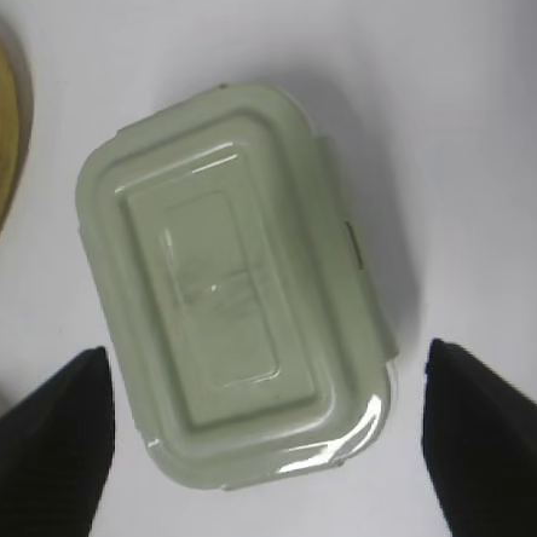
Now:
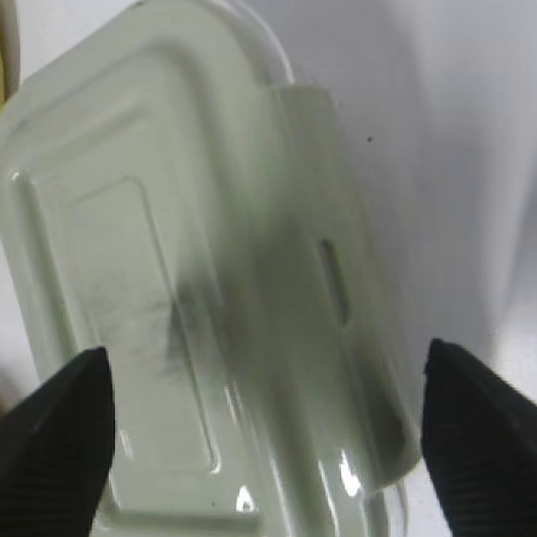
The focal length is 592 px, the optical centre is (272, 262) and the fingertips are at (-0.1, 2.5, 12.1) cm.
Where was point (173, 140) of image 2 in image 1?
[257, 167]
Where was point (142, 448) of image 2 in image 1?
[218, 373]
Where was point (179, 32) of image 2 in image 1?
[256, 103]
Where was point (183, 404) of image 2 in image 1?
[254, 334]
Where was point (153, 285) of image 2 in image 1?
[233, 259]
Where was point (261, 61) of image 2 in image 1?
[306, 121]
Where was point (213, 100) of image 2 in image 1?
[284, 143]
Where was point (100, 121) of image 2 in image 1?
[201, 154]
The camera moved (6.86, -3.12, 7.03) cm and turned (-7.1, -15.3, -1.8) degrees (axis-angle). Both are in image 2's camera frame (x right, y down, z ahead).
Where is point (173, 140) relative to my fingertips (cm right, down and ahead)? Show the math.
In image 1: (257, 167)
Lens distortion: small
Without the rotation = (257, 167) rotated by (7.1, 15.3, 1.8) degrees = (424, 87)
Parallax in x = 424 - 173 = 251 px
Pixels from centre = 424 - 272 = 152 px
Depth = (focal length × move right - pixels from centre × move ahead) / parallax = (592 × 6.86 - 152 × 7.03) / 251 = (4061.12 - 1068.56) / 251 = 2992.56 / 251 = 11.9 cm
Right of the camera = (x - centre x) × depth / focal length = (173 - 272) × 11.9 / 592 = -2.0 cm
Down from the camera = (y - centre y) × depth / focal length = (140 - 262) × 11.9 / 592 = -2.5 cm
From the fingertips = (right, down, depth) - fingertips = (-2.0, -2.5, 11.9) - (-0.1, 2.5, 12.1) = (-1.9, -5.0, -0.2) cm
Would the fingertips close on that exact spot? no
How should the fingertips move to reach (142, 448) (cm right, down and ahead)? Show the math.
In image 1: (218, 373)
Lens distortion: small
Without the rotation = (218, 373) rotated by (7.1, 15.3, 1.8) degrees = (375, 300)
Parallax in x = 375 - 142 = 233 px
Pixels from centre = 375 - 272 = 103 px
Depth = (focal length × move right - pixels from centre × move ahead) / parallax = (592 × 6.86 - 103 × 7.03) / 233 = (4061.12 - 724.09) / 233 = 3337.03 / 233 = 14.3 cm
Right of the camera = (x - centre x) × depth / focal length = (142 - 272) × 14.3 / 592 = -3.1 cm
Down from the camera = (y - centre y) × depth / focal length = (448 - 262) × 14.3 / 592 = 4.5 cm
From the fingertips = (right, down, depth) - fingertips = (-3.1, 4.5, 14.3) - (-0.1, 2.5, 12.1) = (-3.0, 2.0, 2.2) cm
Would the fingertips close on that exact spot? no
